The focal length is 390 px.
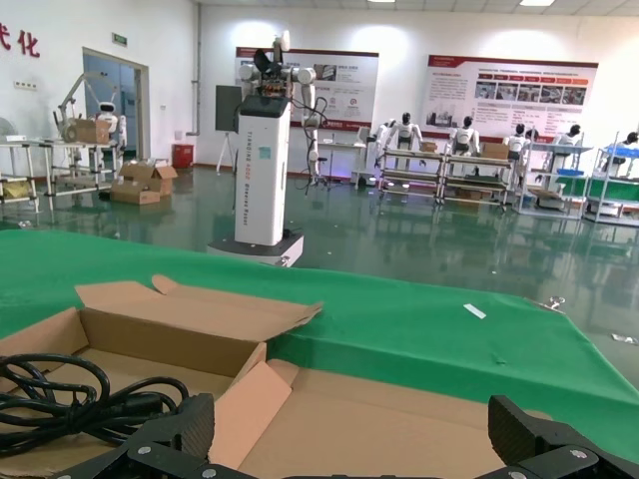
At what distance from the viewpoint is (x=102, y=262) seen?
0.775 m

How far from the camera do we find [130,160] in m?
5.580

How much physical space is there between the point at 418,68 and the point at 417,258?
3.999 metres

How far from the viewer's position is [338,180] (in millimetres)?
6523

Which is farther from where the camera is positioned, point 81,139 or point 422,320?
point 81,139

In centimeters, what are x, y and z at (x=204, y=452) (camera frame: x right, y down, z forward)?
(-4.2, 7.6, 13.9)

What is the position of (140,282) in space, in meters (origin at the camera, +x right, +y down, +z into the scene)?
(-0.328, 0.074, 0.705)

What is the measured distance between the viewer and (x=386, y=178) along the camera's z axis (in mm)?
6106

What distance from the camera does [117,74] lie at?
18.970 ft

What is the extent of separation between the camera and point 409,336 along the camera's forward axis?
0.575m

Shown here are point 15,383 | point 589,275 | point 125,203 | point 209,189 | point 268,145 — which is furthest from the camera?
point 209,189

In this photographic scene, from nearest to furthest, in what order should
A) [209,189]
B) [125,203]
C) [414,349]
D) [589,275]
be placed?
[414,349], [589,275], [125,203], [209,189]

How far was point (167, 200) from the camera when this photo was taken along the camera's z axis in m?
4.968

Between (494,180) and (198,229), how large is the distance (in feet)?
13.931

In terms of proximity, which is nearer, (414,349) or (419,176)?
(414,349)

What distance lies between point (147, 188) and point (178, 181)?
1.186 meters

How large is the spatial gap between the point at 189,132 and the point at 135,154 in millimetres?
1149

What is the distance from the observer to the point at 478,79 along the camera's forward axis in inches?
235.02

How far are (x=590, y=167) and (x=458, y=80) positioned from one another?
230.7cm

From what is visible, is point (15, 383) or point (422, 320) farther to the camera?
point (422, 320)

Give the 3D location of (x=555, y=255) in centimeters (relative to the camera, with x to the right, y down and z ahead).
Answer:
(229.1, 13.7, 380.1)

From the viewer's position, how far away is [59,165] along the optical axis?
191.31 inches

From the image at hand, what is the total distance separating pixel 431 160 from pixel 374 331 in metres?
5.766
